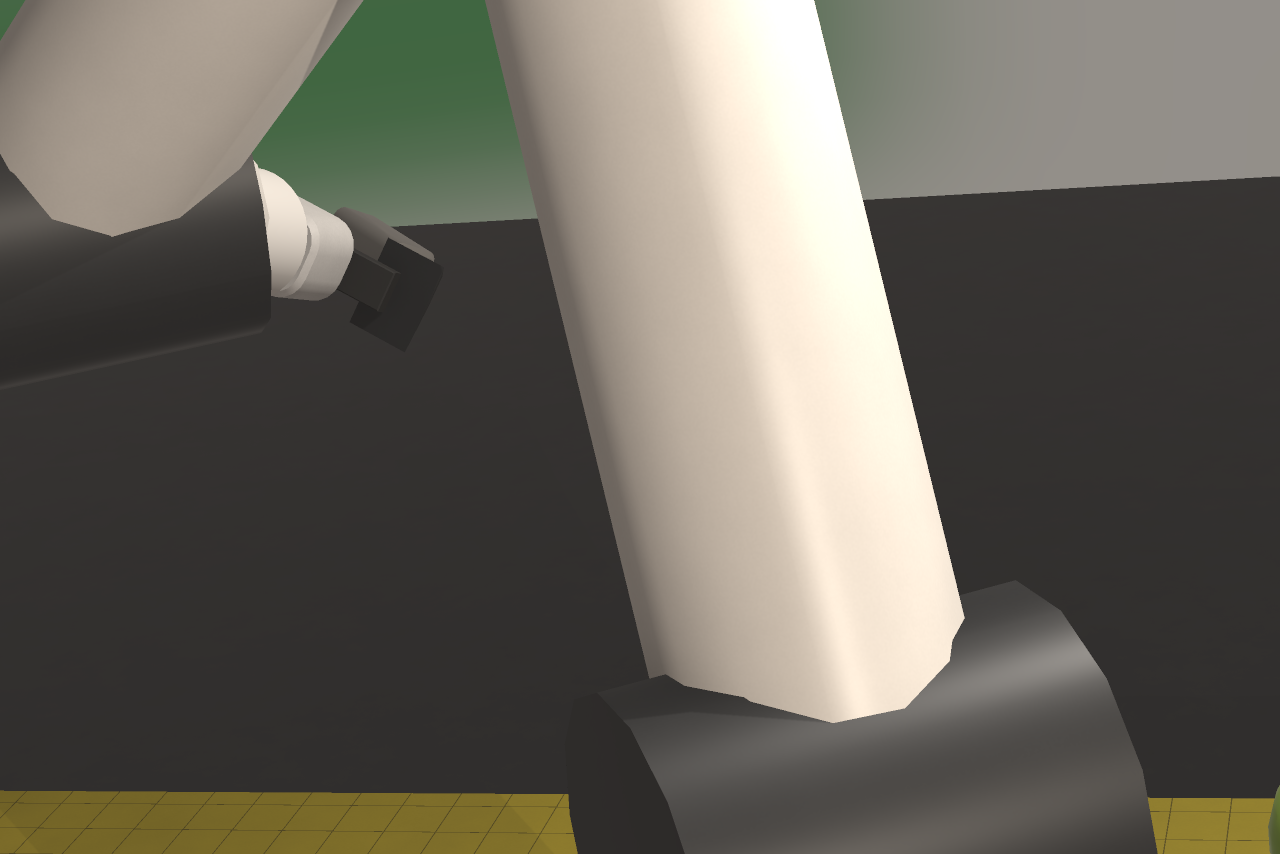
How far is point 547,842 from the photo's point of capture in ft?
3.664

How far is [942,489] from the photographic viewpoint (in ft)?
12.949

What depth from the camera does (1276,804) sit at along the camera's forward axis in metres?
0.960

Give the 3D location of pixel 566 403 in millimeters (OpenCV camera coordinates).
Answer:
(-123, -39, 4553)

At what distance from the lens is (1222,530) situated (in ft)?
12.028

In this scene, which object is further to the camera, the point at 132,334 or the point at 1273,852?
the point at 1273,852

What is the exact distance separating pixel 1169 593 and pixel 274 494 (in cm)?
150.2

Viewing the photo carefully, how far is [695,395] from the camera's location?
2.108 feet

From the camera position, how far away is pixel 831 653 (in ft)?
2.100

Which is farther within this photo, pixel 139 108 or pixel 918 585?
pixel 139 108

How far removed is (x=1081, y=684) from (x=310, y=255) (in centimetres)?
41.2

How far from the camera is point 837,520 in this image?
2.108 feet

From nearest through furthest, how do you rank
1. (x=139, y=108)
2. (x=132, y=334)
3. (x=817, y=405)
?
(x=817, y=405) → (x=139, y=108) → (x=132, y=334)

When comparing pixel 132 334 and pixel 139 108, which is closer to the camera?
pixel 139 108

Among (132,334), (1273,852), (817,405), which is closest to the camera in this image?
(817,405)

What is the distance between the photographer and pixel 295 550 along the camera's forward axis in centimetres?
404.6

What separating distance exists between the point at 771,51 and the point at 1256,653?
2754mm

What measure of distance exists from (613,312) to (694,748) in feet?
0.347

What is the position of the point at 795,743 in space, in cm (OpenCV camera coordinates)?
(3.6, 7.4, 63.4)

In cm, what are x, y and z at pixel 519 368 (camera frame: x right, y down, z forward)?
(-21.2, -10.3, 477.6)

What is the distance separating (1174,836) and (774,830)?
0.473 m

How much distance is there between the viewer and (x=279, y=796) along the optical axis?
119.0cm

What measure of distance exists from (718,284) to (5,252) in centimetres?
26.3
